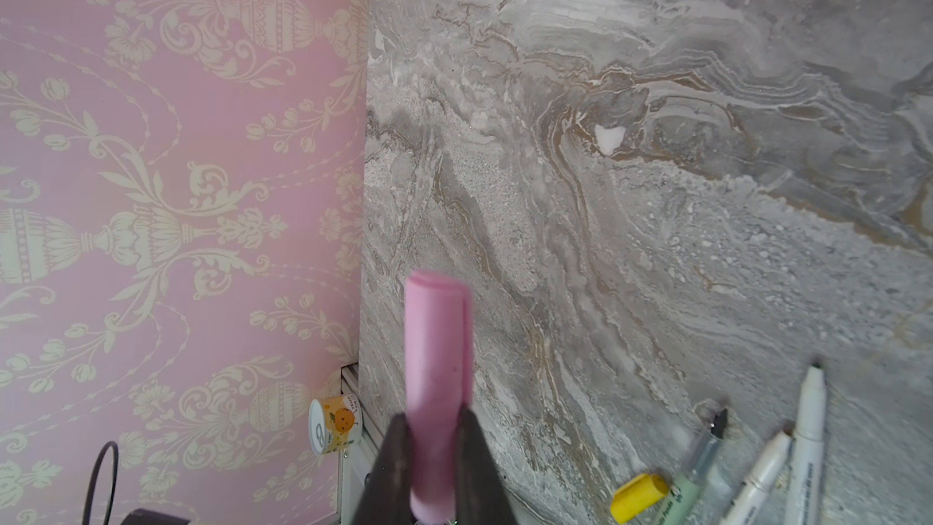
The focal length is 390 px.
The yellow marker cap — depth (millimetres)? Depth: 230 mm.
